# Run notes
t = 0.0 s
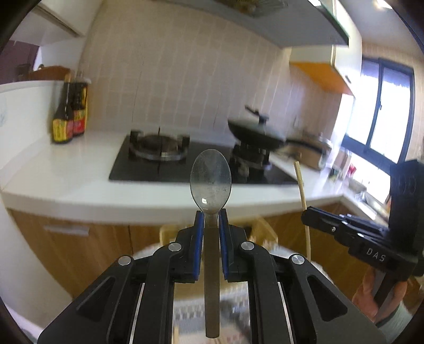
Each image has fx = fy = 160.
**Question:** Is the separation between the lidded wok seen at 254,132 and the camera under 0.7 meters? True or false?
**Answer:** True

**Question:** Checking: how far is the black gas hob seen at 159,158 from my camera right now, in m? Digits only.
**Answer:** 0.497

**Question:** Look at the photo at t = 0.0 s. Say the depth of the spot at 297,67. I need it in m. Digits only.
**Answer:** 0.866

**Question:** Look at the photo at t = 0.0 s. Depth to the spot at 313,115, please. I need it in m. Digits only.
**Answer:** 1.146

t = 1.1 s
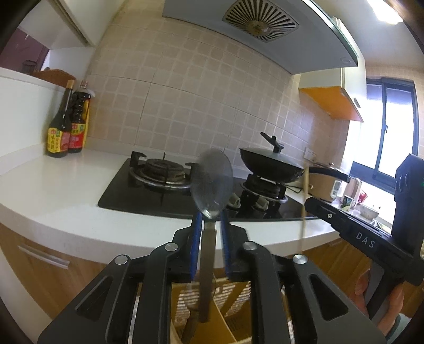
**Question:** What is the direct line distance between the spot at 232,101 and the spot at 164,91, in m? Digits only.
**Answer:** 0.352

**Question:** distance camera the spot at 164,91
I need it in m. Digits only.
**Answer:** 0.654

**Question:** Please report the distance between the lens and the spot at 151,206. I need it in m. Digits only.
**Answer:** 0.306

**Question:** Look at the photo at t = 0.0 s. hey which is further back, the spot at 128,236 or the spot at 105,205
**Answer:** spot at 128,236

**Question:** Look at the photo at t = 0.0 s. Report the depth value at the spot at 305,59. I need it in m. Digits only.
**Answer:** 0.710

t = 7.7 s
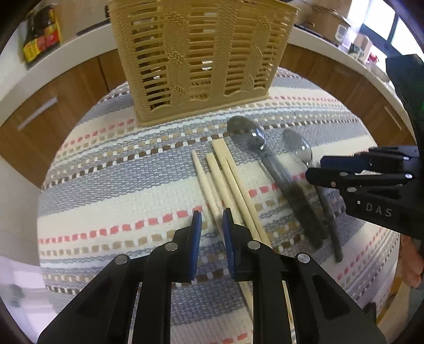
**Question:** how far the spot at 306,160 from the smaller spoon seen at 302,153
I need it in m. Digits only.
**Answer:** 0.009

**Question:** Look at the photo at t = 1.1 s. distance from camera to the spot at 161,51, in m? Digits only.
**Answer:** 0.580

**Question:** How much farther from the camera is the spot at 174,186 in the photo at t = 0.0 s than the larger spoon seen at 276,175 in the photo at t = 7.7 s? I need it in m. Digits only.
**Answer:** 0.234

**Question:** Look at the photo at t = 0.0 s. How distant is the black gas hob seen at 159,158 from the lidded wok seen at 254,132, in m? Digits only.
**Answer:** 0.358

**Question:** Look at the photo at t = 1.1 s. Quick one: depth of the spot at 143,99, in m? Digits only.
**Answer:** 0.635

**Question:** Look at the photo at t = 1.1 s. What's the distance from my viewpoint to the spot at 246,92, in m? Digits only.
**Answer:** 0.787

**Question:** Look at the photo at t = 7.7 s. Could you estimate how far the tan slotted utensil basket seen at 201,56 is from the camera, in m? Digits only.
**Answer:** 0.116

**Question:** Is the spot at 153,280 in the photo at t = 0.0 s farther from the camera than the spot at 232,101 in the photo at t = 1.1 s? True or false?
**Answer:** False

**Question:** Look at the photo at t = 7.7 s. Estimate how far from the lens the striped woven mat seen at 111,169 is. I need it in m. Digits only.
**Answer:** 0.142

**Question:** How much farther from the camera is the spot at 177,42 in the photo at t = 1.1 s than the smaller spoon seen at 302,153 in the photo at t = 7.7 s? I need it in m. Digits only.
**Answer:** 0.417

